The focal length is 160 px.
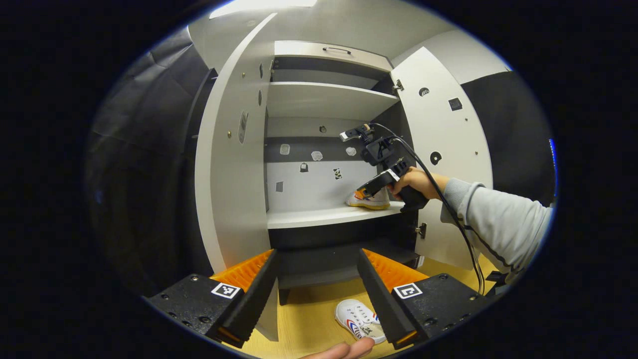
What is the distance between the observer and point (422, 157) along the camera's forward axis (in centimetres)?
40.7

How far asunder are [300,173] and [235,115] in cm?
46.1

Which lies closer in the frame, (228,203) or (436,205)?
(228,203)

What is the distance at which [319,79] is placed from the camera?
0.577m

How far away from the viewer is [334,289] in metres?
0.418

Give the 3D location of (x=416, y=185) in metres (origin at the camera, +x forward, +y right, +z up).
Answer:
(0.281, 0.199, -0.010)

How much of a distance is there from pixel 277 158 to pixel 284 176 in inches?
3.18

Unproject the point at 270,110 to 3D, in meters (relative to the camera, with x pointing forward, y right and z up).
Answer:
(0.557, -0.190, 0.318)

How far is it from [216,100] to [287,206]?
52.4 cm

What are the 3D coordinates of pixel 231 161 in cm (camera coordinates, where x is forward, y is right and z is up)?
(13.5, -8.4, 2.1)

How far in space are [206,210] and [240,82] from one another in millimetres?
161

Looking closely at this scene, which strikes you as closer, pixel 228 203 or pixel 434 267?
pixel 228 203

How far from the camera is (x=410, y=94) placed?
0.407 meters

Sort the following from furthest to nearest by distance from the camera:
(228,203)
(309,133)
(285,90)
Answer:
(309,133) → (285,90) → (228,203)

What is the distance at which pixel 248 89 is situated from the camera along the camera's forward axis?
17.4 cm

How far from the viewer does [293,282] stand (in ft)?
1.080

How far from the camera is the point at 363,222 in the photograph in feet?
2.068

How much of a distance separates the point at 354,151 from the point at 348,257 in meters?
0.464

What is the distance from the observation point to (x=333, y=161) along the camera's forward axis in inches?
24.51

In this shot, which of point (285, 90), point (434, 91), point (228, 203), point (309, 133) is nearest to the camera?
point (228, 203)

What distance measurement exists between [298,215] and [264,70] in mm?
434

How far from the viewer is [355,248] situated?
53.3 centimetres

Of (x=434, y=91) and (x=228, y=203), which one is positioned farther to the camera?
(x=434, y=91)
